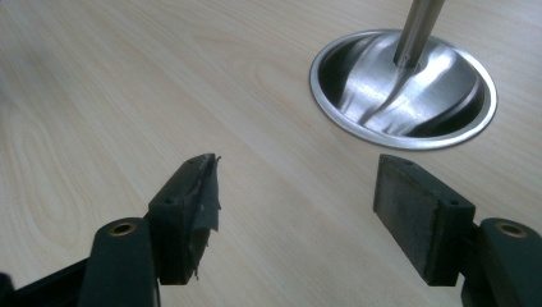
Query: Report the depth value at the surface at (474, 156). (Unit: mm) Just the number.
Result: 189
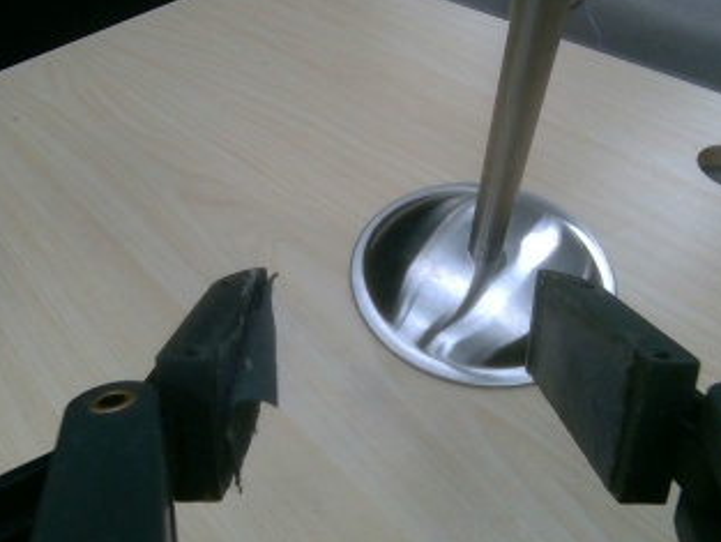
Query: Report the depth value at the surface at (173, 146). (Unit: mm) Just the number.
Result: 370
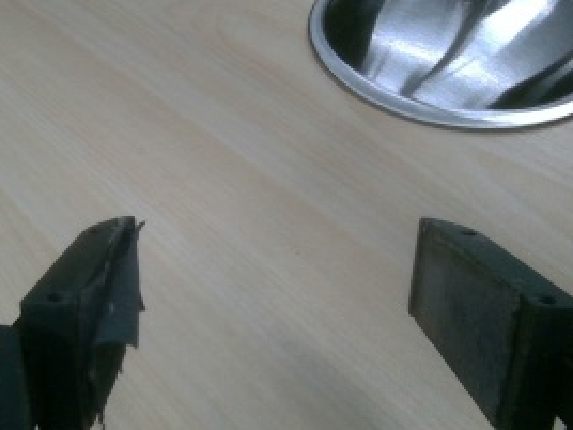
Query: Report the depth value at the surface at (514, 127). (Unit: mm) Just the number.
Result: 202
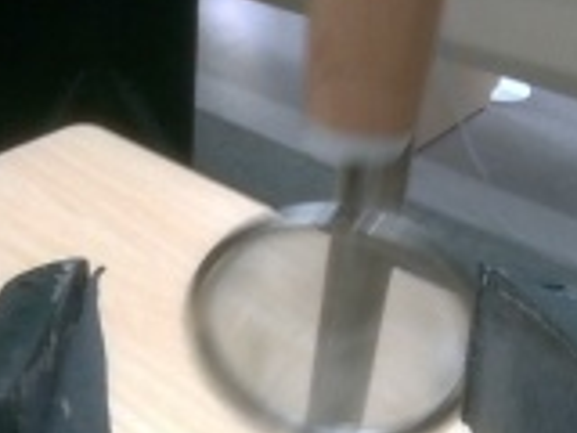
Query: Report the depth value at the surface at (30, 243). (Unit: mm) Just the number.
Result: 561
